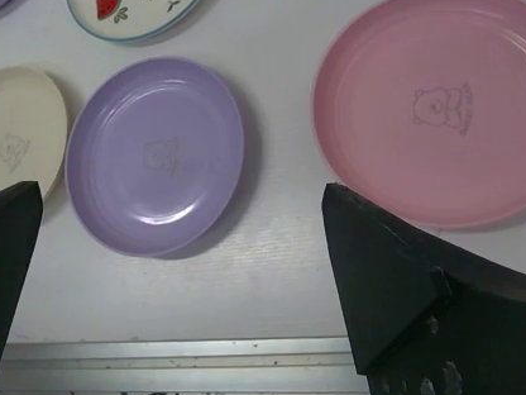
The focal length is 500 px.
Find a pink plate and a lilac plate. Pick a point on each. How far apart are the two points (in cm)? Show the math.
Pink plate: pixel (453, 110), depth ≈ 39.9 cm
Lilac plate: pixel (154, 155), depth ≈ 50.5 cm
Difference in the image plane ≈ 25.3 cm
Depth difference = 50.5 - 39.9 = 10.6 cm
Total distance = √(difference in the image plane² + depth difference²) = √(25.3² + 10.6²) = 27.4 cm
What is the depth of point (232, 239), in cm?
44.9
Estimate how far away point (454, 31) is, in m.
0.412
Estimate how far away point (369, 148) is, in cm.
41.6
